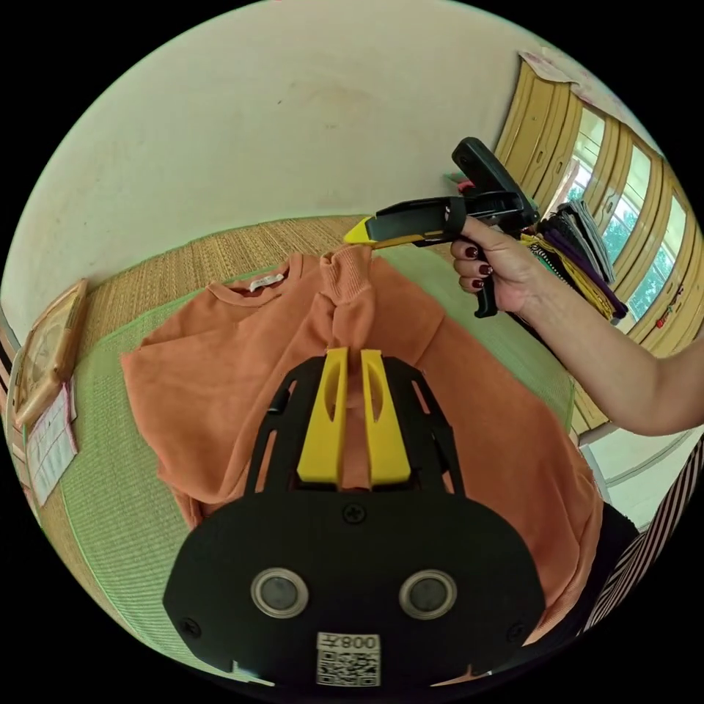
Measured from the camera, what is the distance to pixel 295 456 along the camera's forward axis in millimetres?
67

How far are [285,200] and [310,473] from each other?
80.3 cm

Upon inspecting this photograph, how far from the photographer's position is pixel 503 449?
0.284m

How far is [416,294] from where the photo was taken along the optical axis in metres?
0.443

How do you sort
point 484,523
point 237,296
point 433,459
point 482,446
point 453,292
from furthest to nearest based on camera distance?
point 453,292 → point 237,296 → point 482,446 → point 433,459 → point 484,523

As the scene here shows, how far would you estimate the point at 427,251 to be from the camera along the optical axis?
0.674 meters

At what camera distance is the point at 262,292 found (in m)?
0.375

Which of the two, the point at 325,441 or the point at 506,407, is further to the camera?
the point at 506,407

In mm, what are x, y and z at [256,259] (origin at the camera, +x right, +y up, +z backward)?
(-254, 250, -454)

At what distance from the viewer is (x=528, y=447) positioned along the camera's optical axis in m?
0.291

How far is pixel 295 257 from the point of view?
1.410 ft

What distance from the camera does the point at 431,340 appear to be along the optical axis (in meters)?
0.399

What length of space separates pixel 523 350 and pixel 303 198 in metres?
0.870

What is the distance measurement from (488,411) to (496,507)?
172mm

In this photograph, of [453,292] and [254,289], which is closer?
[254,289]

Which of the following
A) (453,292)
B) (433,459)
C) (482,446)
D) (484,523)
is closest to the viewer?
(484,523)

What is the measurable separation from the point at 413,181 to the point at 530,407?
1078 mm

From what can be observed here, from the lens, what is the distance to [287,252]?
0.494 meters

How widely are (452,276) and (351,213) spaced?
519 mm

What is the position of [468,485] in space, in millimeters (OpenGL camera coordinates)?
(163, -184, -239)

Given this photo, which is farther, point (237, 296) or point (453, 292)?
point (453, 292)

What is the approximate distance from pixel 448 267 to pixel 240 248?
664 millimetres

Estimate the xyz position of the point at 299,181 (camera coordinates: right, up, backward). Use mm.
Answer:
(-193, 606, -535)
